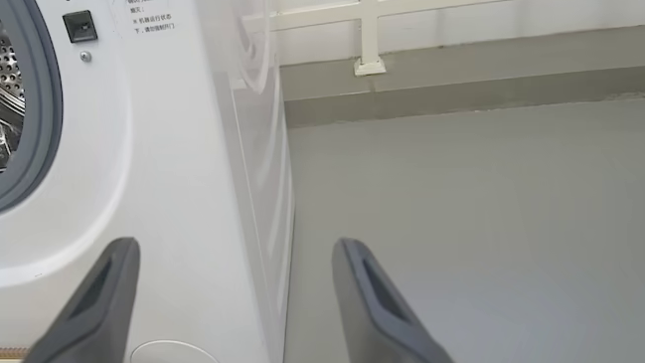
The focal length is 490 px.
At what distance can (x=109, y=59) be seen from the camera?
13.10 inches

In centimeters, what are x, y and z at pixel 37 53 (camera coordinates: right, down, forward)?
(-21.3, -9.7, 32.8)

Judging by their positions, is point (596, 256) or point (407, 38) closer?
point (596, 256)

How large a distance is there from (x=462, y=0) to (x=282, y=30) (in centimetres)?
36.9

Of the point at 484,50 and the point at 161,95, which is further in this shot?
the point at 484,50

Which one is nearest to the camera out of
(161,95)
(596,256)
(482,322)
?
(161,95)

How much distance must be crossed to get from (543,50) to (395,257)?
0.66 meters

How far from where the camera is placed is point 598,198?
2.620ft

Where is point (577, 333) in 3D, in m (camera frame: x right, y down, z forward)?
(0.278, 0.169, 0.605)

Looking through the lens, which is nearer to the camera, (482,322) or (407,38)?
(482,322)

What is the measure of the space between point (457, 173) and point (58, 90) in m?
0.69

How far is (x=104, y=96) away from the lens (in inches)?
13.80

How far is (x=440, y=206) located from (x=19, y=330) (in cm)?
62.1

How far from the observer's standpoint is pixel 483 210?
2.617ft

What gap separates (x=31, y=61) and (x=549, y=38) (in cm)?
112.9

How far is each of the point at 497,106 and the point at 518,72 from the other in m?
0.08

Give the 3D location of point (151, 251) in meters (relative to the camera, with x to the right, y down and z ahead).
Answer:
(-0.150, 0.062, 0.410)

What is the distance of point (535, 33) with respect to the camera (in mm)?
1177

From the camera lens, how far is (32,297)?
44.3 cm

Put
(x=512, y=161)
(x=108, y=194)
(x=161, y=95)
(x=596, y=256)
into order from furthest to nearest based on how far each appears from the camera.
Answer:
(x=512, y=161) → (x=596, y=256) → (x=108, y=194) → (x=161, y=95)

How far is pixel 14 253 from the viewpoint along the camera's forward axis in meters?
0.43

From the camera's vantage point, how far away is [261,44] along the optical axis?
0.54m

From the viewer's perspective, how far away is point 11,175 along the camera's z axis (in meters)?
0.39
